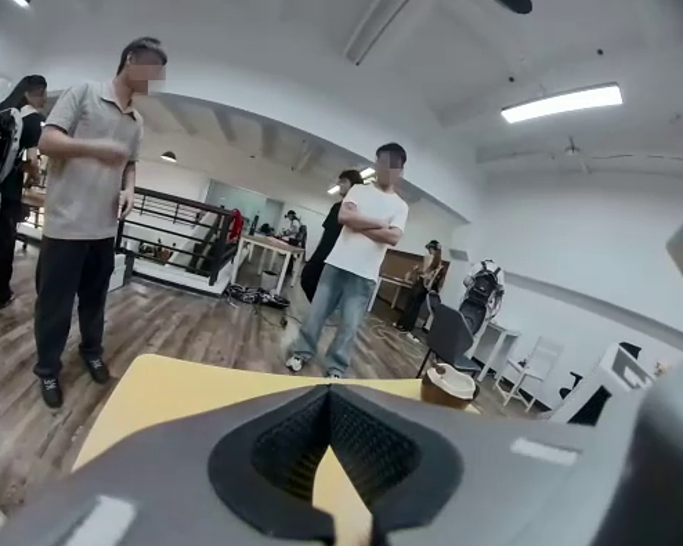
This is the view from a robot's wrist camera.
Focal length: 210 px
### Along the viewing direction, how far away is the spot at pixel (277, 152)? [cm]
Estimated at 458 cm.

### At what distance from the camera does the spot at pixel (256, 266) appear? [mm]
Looks like 4786 mm.

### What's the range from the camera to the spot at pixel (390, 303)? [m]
Around 5.45 m.

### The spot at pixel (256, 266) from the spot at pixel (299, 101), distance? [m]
Approximately 3.61 m.

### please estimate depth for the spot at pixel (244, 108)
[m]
Somewhere near 1.98 m.

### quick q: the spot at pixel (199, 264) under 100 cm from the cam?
no

